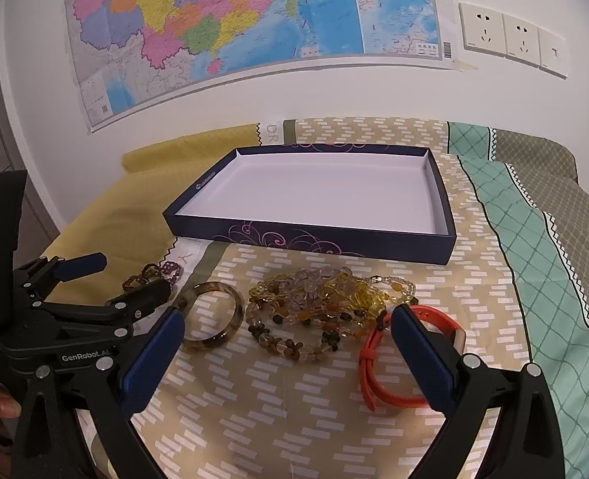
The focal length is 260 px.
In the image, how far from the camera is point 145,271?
0.739 ft

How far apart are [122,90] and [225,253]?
1.873 ft

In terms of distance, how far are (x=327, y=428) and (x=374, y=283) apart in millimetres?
113

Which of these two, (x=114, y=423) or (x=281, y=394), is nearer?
(x=114, y=423)

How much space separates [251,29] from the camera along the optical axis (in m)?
0.335

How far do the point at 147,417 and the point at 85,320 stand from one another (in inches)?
3.05

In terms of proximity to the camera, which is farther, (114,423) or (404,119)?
(404,119)

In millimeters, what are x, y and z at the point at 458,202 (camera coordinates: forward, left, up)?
(249, -188, 42)

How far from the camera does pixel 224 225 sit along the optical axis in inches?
9.56

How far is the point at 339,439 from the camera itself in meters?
0.109

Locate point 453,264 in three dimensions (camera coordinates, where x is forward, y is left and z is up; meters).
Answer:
(0.188, -0.135, -0.022)

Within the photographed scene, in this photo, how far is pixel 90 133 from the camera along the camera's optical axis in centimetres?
57.1

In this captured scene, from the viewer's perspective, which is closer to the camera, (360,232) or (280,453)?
(280,453)

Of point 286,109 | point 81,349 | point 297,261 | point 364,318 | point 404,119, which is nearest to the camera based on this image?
point 81,349

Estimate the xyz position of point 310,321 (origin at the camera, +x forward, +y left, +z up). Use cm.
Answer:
(17.1, -1.1, -5.6)

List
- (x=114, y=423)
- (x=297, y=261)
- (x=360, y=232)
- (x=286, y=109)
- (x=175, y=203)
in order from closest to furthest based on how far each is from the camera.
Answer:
(x=114, y=423), (x=360, y=232), (x=297, y=261), (x=175, y=203), (x=286, y=109)

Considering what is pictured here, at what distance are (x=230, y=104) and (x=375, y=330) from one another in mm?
473

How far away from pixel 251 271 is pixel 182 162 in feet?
1.291

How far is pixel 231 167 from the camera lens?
1.268 ft

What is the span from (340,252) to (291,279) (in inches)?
1.95

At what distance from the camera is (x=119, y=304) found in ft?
0.387

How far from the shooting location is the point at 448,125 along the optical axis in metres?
0.346

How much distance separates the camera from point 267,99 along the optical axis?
1.388 ft
